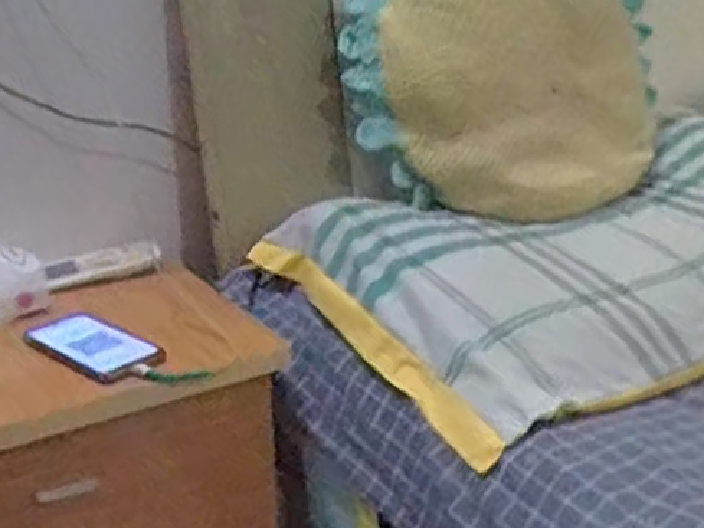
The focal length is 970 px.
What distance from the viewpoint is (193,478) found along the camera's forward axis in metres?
0.90

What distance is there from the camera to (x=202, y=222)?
3.696ft

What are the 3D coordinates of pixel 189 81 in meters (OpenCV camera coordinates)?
(-0.208, -0.234, 1.233)

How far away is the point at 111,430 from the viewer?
85.2cm

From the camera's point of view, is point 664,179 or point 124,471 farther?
point 664,179

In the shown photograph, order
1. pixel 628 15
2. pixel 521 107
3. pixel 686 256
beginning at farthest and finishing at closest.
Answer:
pixel 628 15, pixel 521 107, pixel 686 256

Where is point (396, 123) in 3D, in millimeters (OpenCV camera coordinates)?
(52, -166, 1146)

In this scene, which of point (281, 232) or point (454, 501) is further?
point (281, 232)

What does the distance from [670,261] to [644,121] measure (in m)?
0.32

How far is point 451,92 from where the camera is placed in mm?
1143

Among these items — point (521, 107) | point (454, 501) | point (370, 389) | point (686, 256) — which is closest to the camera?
point (454, 501)

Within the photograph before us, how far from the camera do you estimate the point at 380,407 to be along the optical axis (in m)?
0.89

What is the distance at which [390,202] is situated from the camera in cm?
111.3

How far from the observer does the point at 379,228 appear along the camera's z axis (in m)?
1.04

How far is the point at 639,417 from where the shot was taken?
2.851 ft

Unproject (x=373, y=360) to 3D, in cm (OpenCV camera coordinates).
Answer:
(2.0, 9.1, 91.8)

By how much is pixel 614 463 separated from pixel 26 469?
488mm

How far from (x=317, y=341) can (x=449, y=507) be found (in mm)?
225

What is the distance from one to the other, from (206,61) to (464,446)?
0.66 m

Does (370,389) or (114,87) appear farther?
(114,87)

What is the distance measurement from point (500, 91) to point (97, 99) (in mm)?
659

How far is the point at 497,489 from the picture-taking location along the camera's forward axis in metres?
0.79

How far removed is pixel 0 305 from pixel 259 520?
0.34 meters
